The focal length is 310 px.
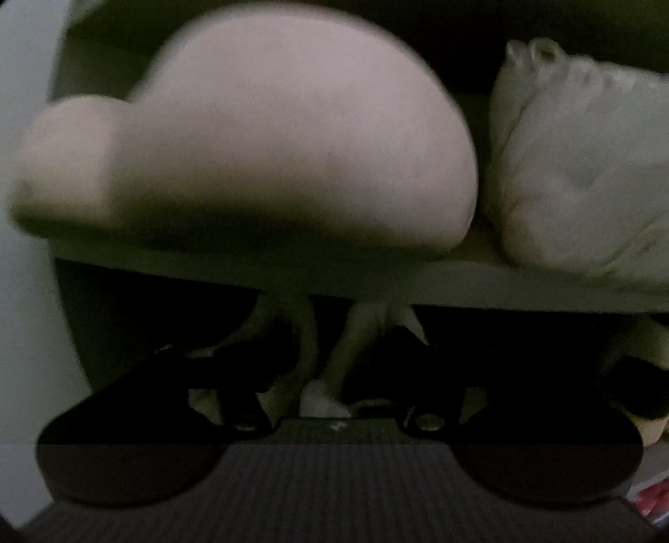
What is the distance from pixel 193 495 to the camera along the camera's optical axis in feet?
0.13

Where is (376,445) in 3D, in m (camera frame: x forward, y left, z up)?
(0.055, -0.007, -0.034)

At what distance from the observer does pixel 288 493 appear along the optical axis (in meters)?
0.04

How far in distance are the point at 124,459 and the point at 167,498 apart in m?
0.01

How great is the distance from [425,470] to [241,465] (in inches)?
1.33

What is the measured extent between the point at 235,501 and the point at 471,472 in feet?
0.14

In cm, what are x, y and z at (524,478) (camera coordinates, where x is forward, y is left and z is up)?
(4.0, -3.4, -3.8)

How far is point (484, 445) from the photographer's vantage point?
0.05m

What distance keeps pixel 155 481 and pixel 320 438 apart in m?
0.04

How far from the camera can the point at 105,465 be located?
0.04 m

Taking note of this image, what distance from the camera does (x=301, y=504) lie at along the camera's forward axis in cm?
4.0

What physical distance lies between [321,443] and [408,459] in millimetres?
18

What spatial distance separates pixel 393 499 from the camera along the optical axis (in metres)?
0.04

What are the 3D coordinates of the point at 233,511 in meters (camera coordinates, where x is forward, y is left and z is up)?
(0.037, 0.017, -0.039)

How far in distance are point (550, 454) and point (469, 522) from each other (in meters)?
0.02

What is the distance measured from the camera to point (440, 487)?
0.139 feet

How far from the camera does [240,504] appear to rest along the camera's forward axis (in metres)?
0.04

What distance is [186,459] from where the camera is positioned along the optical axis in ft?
0.15
